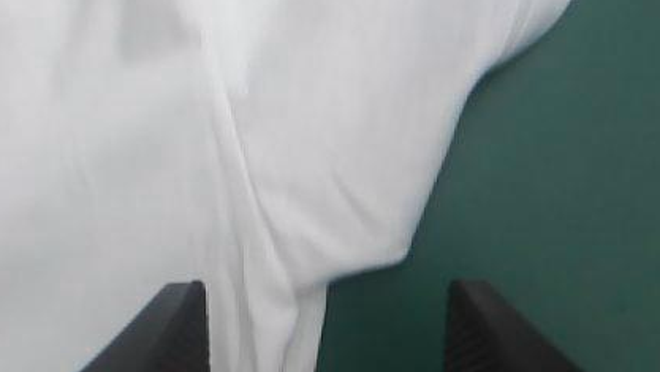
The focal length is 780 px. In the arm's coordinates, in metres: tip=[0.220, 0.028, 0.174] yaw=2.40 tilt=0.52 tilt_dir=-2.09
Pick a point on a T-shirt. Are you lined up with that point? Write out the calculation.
T-shirt: at (143, 38)
Where the gripper would land: (356, 296)
Error right in the picture: about -0.066 m
Error up in the picture: about 0.075 m
Picture right, in the arm's axes = (cos(yaw), sin(yaw)) = (cos(2.40), sin(2.40)) = (-0.737, 0.675)
Picture up, in the arm's axes = (-sin(yaw), cos(yaw)) = (-0.675, -0.737)
Move = error right * picture right + error up * picture up = -0.066 * (-0.737, 0.675) + 0.075 * (-0.675, -0.737) = (-0.002, -0.100) m
Goal = tip + move = (0.220, 0.028) + (-0.002, -0.100) = (0.218, -0.072) m
Distance to move = sqrt((-0.002)^2 + (-0.100)^2) = 0.100 m
Lined up (within 0.02 m)? 0.100 >= 0.02, so no
